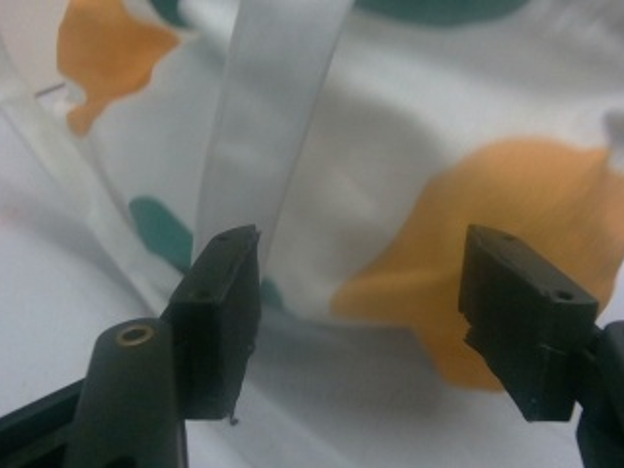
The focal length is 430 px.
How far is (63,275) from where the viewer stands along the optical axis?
0.24 metres

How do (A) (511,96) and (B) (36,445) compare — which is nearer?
(B) (36,445)

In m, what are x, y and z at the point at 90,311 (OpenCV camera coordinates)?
(-0.116, 0.040, 0.224)

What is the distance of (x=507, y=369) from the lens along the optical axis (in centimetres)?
8.1

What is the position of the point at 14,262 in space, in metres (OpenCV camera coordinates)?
(-0.172, 0.016, 0.249)

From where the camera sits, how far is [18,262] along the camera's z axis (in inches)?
9.80

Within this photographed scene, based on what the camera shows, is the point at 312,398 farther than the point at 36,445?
Yes

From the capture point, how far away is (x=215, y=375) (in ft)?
0.24

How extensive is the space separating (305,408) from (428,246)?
10.9 centimetres

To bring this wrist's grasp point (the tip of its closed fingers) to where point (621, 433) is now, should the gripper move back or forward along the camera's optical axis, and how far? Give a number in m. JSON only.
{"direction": "back", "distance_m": 0.053}

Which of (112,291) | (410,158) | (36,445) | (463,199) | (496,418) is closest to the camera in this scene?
(36,445)

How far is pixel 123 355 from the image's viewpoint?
0.06 m

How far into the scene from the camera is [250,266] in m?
0.09

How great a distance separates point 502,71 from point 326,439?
0.16 metres

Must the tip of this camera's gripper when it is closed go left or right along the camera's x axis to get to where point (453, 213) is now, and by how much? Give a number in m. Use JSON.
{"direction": "right", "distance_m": 0.026}

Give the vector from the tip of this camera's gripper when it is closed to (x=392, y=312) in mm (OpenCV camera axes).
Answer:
(14, 19, 22)

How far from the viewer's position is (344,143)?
14.2 centimetres

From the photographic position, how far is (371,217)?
14.1 cm

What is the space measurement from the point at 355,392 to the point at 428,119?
12.8 centimetres

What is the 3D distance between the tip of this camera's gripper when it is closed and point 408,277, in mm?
22

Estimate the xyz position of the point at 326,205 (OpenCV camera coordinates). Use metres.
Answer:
(0.005, -0.010, 0.146)

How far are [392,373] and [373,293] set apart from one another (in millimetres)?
87

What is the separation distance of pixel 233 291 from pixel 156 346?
0.02 metres

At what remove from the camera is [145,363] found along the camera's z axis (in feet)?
0.20

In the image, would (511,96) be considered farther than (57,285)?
No

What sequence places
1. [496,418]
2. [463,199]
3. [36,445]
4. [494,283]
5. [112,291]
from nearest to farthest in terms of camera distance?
1. [36,445]
2. [494,283]
3. [463,199]
4. [496,418]
5. [112,291]

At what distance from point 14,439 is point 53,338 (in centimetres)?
17.6
